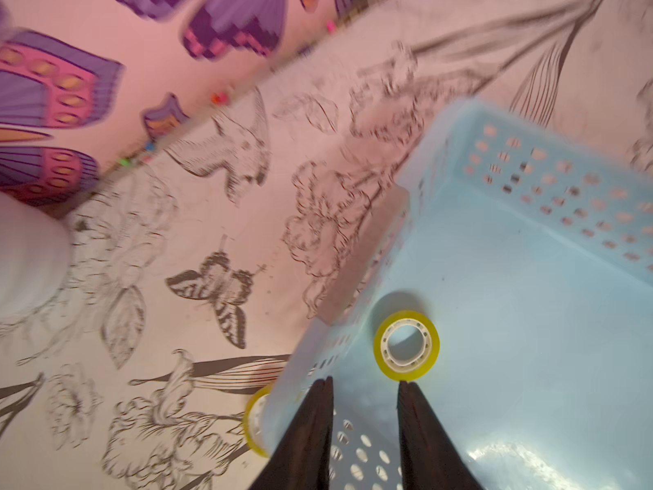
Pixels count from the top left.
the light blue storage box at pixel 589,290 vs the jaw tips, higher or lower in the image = higher
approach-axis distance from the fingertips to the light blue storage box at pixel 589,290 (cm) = 9.9
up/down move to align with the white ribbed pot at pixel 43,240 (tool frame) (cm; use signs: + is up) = -2.9
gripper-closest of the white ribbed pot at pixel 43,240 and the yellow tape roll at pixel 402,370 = yellow tape roll
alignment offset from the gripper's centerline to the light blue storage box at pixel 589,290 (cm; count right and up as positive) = (16.2, -3.2)
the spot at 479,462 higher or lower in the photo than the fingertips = lower
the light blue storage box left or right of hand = right
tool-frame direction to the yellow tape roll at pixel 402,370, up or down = down
